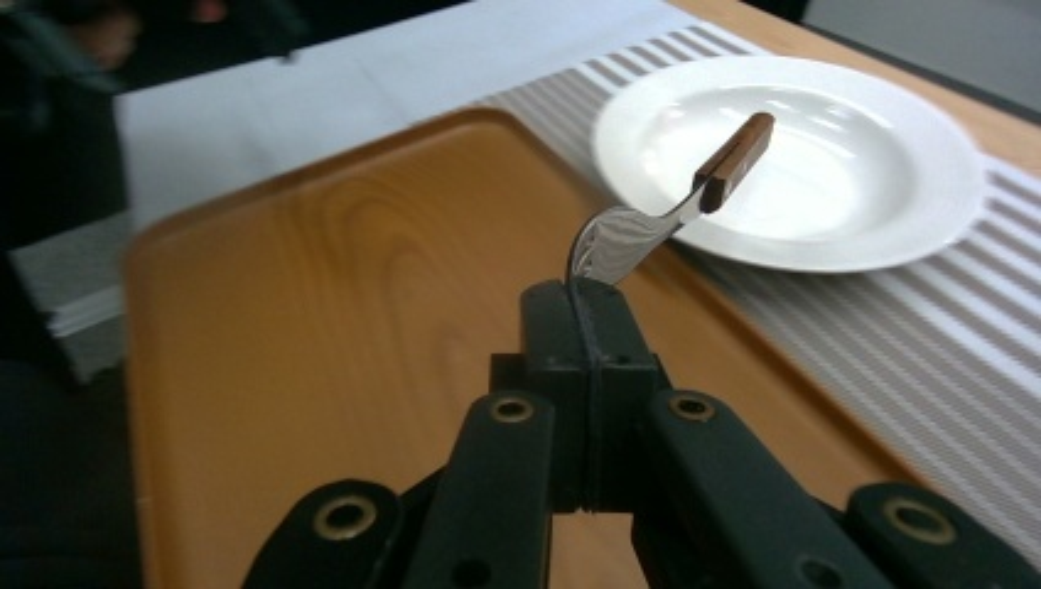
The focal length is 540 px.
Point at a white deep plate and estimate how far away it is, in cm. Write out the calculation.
Pixel: (860, 185)
Opposite edges: (590, 138), (984, 188)
Size in pixels = sqrt((984 - 590)^2 + (188 - 138)^2) = 397 px
Physical size: about 20.8 cm
Depth = focal length * physical size / size in pixels = 540 * 20.8 / 397 = 28.3 cm
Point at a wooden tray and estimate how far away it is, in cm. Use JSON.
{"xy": [342, 305], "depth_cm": 28.8}
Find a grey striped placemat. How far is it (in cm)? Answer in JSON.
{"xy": [907, 342], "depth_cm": 25.3}
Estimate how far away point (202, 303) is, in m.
0.30
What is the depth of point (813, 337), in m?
0.26
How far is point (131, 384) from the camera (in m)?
0.25
